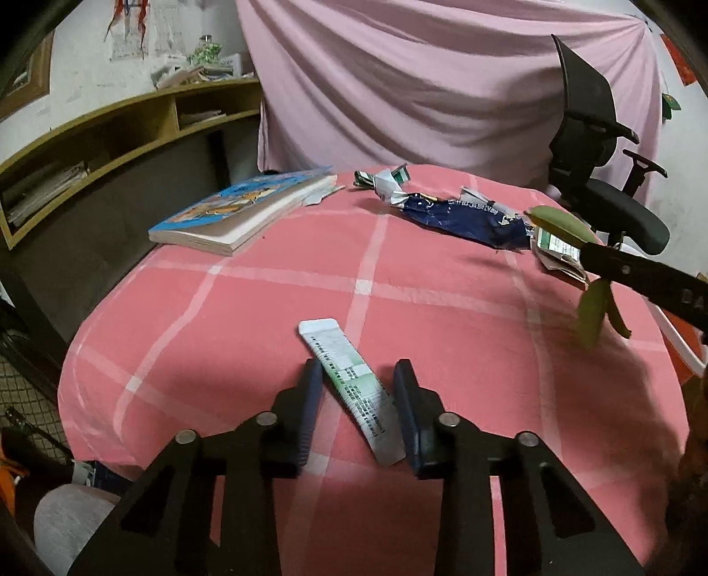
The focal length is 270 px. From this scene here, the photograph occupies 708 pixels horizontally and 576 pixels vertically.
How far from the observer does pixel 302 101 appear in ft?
2.639

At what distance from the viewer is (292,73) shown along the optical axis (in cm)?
72.9

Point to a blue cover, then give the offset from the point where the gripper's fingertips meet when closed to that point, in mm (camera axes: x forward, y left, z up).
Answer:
(225, 203), offset (110, 131, 132)

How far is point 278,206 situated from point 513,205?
27.8 cm

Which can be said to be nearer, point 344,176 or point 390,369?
point 390,369

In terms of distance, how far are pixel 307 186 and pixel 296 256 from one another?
14.0 cm

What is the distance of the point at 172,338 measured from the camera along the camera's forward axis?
132 millimetres

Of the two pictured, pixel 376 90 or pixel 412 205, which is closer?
pixel 412 205

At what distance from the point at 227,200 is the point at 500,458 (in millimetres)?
300

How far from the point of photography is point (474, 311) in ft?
0.478

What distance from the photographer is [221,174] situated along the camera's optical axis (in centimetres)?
113.1

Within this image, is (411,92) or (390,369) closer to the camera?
(390,369)

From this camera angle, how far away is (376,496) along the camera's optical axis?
8.1 cm

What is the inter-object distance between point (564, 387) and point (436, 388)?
0.075m

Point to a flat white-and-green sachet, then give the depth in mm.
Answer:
[349,377], 114 mm

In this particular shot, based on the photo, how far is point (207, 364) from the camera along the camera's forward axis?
0.121 meters

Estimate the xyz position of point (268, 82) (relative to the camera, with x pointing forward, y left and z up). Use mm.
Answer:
(725, 321, 799)

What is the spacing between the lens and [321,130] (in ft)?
2.864

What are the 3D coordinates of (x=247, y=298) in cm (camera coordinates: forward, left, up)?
(15.7, 6.6, 0.1)
